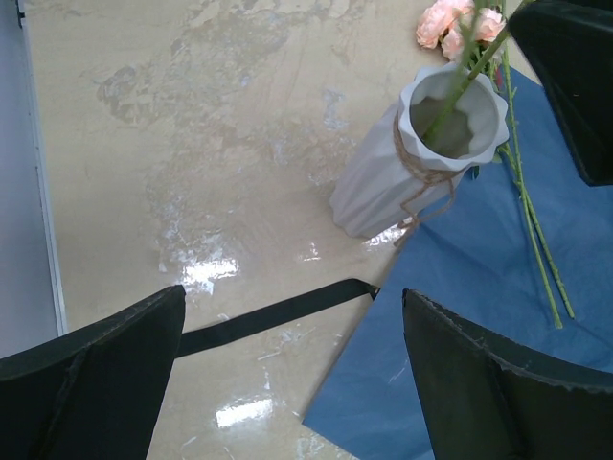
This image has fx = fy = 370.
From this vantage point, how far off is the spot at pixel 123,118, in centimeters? 45 centimeters
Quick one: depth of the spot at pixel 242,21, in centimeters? 49 centimeters
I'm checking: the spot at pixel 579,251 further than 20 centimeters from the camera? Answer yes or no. yes
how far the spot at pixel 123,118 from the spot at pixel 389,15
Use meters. 0.38 meters
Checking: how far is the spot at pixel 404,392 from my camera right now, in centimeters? 42 centimeters
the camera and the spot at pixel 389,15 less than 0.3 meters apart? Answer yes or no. no
